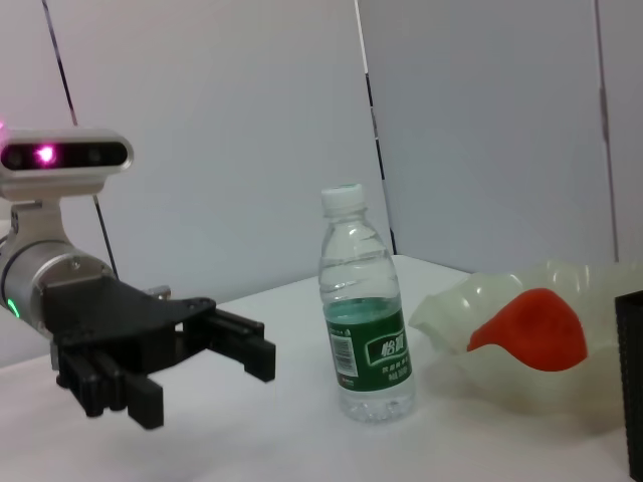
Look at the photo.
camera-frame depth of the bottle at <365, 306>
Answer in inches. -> 17.4 in.
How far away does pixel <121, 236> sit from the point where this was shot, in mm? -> 813 mm.
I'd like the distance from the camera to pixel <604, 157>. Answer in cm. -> 56.2 cm.
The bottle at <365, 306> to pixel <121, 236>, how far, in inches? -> 19.0 in.
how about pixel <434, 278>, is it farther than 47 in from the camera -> No.
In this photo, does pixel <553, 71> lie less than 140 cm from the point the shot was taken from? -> Yes.
